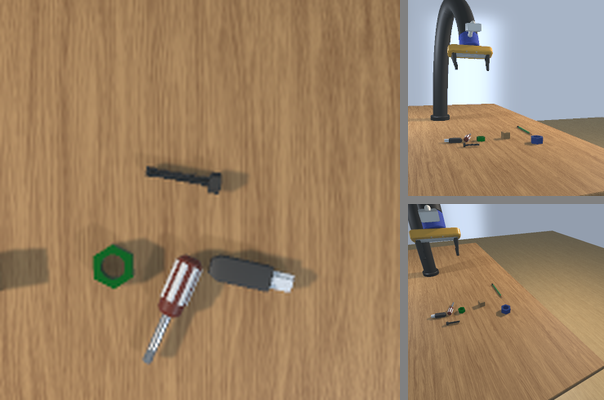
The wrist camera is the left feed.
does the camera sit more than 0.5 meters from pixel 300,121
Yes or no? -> no
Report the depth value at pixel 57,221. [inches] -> Its depth is about 13.7 inches.
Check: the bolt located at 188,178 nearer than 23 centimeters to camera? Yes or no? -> no
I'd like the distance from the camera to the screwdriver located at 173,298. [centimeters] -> I'd estimate 33.4 centimeters.
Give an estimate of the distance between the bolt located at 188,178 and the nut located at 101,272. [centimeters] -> About 8.4 centimeters, straight-line.
